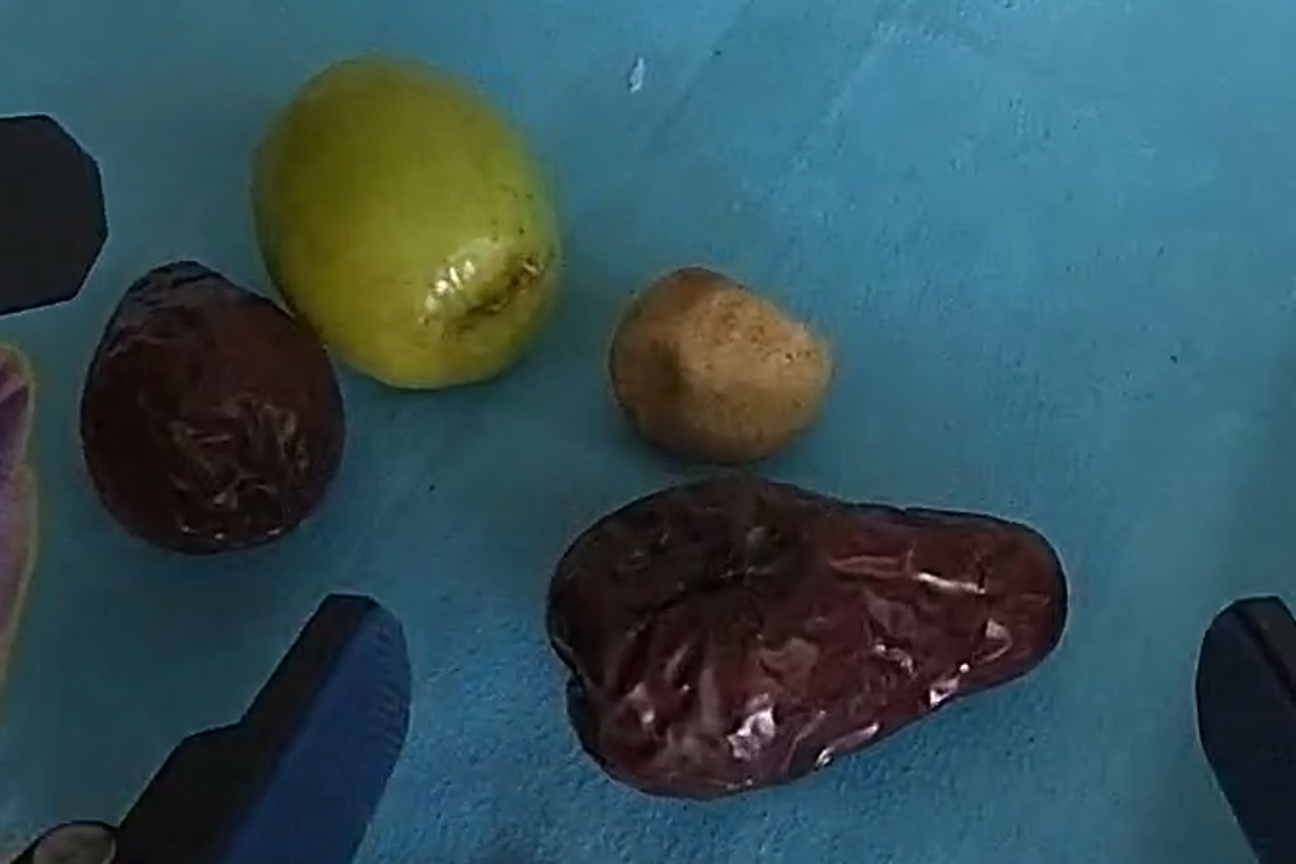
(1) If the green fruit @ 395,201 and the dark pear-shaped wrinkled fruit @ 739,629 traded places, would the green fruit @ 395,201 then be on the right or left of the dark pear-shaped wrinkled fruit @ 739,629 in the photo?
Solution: right
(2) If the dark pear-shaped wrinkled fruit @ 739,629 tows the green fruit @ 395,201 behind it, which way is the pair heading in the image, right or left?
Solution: right
